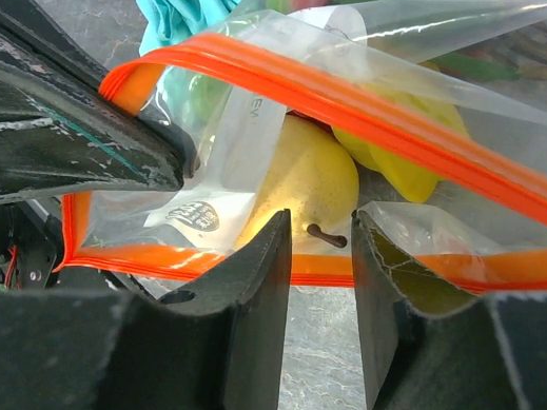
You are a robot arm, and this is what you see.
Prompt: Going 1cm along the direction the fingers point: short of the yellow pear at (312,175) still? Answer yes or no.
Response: Yes.

